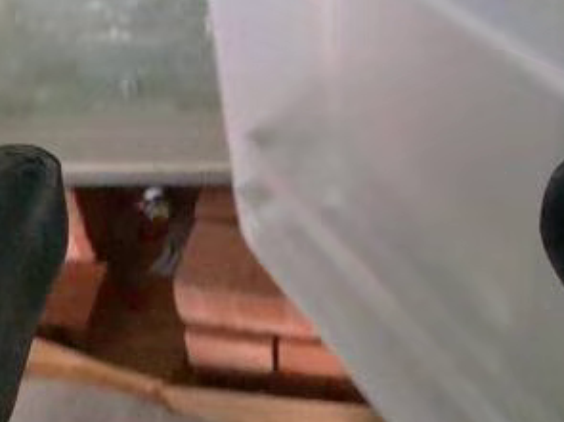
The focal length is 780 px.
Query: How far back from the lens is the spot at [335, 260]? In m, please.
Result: The spot at [335, 260] sits about 0.551 metres away.
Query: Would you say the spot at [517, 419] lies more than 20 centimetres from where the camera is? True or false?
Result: True
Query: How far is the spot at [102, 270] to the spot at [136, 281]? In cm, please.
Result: They're about 5.2 centimetres apart.
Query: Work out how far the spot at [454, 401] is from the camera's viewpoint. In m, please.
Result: Looks like 0.461 metres.
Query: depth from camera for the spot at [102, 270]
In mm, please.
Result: Looks like 932 millimetres.
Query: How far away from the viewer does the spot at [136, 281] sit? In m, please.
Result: Looks like 0.968 metres.
